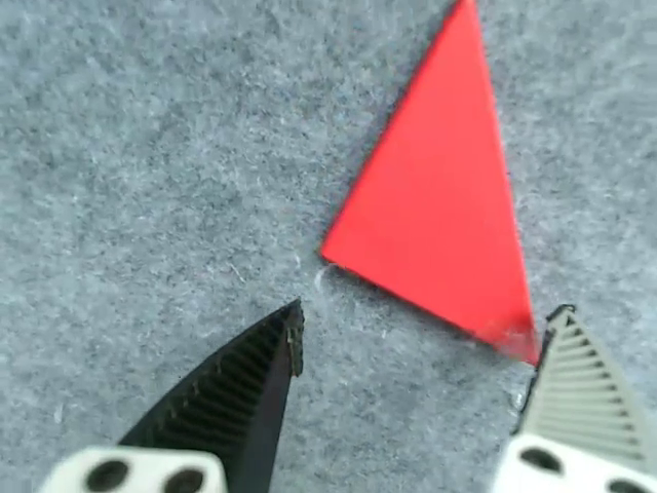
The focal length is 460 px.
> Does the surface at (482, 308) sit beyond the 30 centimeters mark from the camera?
No
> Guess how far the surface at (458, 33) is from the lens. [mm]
102 millimeters
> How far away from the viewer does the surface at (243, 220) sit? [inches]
5.1 inches
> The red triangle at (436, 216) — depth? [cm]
11.5 centimeters
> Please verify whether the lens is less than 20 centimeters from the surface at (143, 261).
Yes
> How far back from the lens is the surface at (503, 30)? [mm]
102 millimeters
